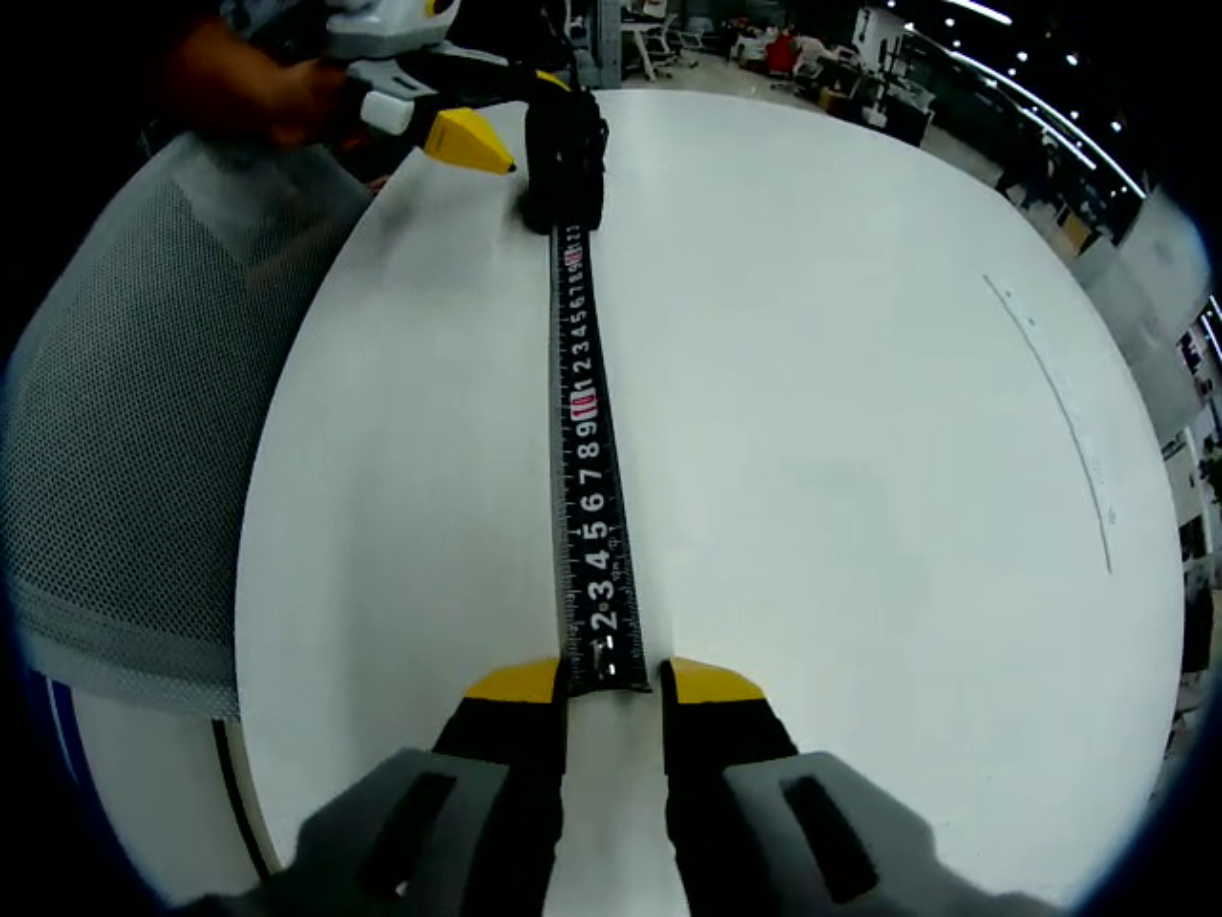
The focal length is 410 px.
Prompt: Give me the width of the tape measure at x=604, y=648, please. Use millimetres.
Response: Best guess: 24 mm.

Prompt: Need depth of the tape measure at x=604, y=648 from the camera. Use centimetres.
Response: It's 11.8 cm away.

